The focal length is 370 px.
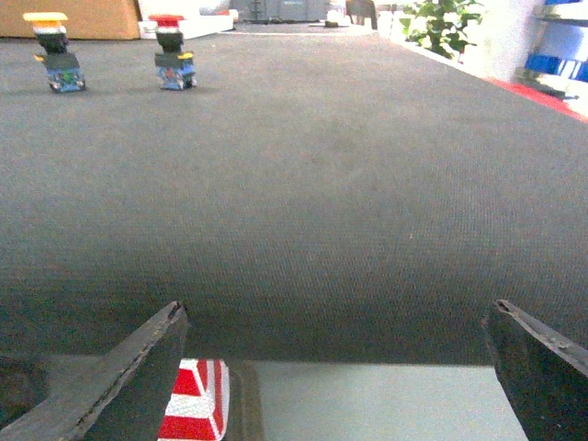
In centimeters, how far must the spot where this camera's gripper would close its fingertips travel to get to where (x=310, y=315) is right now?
8.1

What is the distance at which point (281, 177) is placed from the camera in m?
0.230

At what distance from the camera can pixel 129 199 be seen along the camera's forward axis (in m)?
0.208

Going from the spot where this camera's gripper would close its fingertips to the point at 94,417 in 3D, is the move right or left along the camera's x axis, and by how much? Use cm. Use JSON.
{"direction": "left", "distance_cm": 4.4}

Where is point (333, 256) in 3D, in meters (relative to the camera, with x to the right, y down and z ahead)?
(0.016, 0.014, 0.183)

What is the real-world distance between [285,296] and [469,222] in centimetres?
10.5

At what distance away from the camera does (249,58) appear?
27.81 inches

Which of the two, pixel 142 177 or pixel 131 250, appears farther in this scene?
pixel 142 177

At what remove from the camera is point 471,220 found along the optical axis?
0.649 feet

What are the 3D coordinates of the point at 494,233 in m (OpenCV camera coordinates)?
(0.101, 0.003, 0.191)

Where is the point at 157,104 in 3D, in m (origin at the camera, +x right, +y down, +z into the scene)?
(-0.149, -0.129, 0.384)

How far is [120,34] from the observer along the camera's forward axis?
1.027 m

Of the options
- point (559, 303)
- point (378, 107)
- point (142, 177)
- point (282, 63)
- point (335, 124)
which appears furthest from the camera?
point (282, 63)

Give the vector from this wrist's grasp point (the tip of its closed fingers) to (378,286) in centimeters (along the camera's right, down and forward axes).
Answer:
(2.9, 0.5, 7.9)

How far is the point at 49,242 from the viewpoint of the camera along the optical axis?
18.2cm

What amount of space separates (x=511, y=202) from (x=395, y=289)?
9.1cm

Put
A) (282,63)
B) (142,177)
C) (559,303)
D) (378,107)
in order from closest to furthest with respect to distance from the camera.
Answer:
(559,303) → (142,177) → (378,107) → (282,63)

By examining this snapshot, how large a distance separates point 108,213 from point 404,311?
162 mm

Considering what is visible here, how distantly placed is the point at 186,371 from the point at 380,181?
0.582 metres

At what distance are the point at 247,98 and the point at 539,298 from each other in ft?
1.112

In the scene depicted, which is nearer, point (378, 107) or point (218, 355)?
point (218, 355)

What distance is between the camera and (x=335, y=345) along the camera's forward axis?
7.32 inches

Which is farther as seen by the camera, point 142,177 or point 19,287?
point 142,177

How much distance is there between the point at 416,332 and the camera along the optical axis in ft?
0.610

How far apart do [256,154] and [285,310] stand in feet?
0.407

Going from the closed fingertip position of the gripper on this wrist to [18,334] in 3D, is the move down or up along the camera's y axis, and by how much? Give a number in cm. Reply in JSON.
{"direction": "down", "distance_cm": 3.1}

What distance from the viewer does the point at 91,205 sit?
0.669 ft
